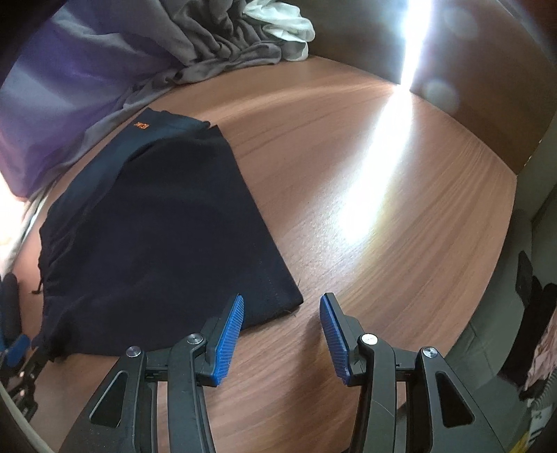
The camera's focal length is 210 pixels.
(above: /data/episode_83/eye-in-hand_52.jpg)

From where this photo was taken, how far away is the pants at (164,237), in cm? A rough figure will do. Estimated at 16 cm.
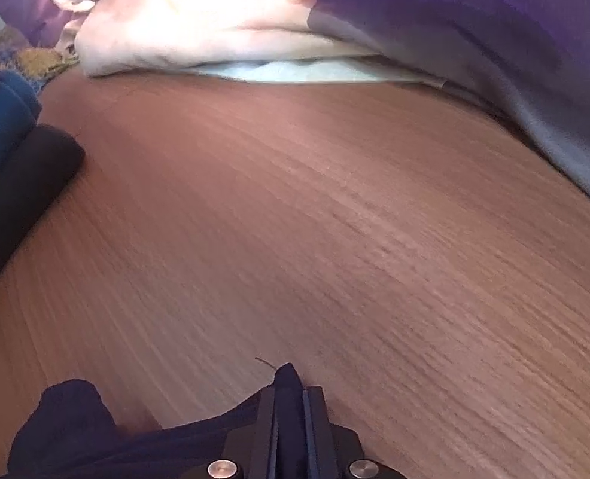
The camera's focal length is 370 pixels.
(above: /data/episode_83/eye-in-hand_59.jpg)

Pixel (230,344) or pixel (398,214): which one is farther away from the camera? Pixel (398,214) is the more distant one.
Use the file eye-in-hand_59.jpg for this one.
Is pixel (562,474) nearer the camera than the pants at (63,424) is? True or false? True.
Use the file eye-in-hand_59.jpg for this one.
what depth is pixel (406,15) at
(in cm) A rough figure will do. 20 cm or so.
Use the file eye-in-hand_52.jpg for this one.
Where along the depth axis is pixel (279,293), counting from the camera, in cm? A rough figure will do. The camera is 14 cm from pixel (279,293).
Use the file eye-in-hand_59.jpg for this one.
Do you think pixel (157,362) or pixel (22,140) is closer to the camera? Pixel (157,362).
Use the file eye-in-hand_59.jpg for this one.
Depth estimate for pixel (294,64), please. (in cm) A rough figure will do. Pixel (294,64) sits about 26 cm away.
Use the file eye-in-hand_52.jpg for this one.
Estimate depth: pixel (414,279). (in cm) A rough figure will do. I'd say 14 cm.
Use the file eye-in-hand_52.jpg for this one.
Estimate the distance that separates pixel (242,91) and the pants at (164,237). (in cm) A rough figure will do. Around 28 cm, point to point.
